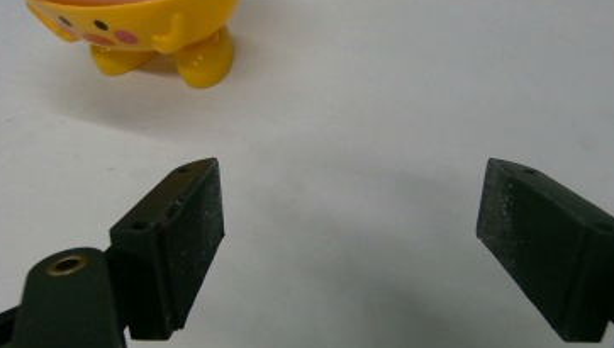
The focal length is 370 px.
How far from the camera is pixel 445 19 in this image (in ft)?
0.65

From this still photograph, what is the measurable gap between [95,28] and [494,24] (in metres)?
0.20

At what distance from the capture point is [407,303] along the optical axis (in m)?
0.13

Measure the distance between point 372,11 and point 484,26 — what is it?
2.44 inches

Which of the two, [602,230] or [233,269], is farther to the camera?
[233,269]

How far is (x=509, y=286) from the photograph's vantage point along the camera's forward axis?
0.12 metres

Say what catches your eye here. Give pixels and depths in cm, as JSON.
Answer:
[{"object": "bowl", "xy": [143, 29], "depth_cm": 16.3}]

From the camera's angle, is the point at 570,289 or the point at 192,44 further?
the point at 192,44

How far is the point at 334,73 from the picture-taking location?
0.624ft

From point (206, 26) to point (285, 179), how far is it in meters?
0.08

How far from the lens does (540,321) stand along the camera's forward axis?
11.8cm

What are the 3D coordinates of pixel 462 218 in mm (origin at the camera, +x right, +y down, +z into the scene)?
(60, 17, 140)

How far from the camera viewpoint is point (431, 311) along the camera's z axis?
0.411ft

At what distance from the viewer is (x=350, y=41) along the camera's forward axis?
0.659ft

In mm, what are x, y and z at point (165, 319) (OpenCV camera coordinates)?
(-26, 27, 69)

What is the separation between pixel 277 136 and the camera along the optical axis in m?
0.17

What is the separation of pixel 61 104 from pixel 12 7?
0.457 ft

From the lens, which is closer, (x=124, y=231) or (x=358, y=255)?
(x=124, y=231)
